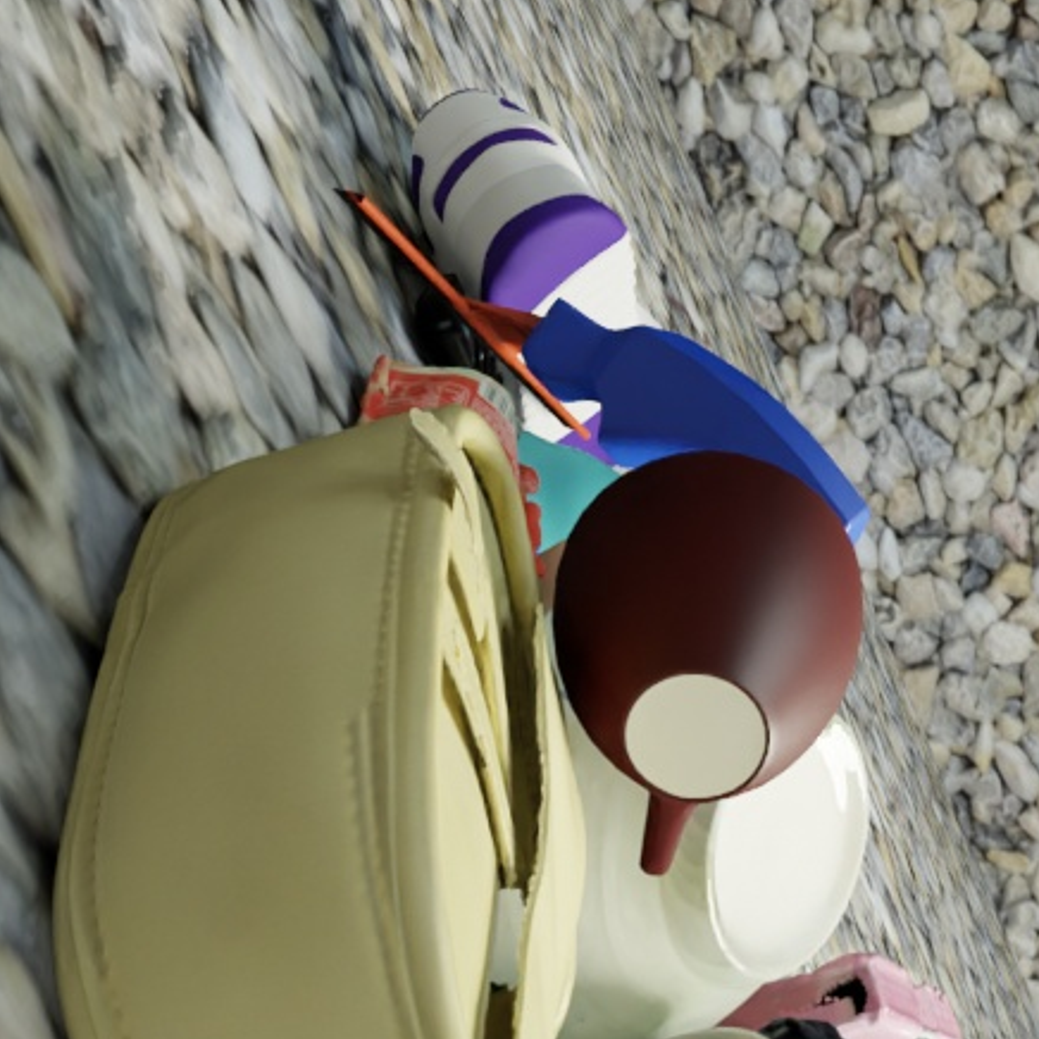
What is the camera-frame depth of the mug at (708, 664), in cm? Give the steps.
Edges: (665, 458), (665, 874)
Real size across the line of sight ≈ 11.2 cm
Size in the image = 874 - 458 = 416 px
Focal length ≈ 2190 px
Distance from the camera = focal length * real size / size in the image = 2190 * 11.2 / 416 = 59.0 cm
